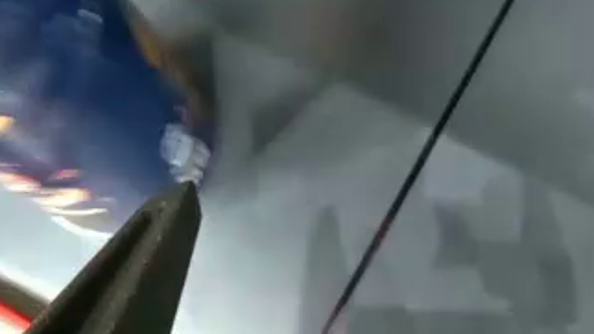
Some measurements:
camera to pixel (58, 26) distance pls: ~0.144m.
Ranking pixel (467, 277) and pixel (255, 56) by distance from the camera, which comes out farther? Pixel (255, 56).
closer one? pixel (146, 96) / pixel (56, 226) Pixel (146, 96).
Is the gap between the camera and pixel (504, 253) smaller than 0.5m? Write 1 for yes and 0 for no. 1
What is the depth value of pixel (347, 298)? ~0.222m.
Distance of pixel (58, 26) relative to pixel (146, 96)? ~0.042m.
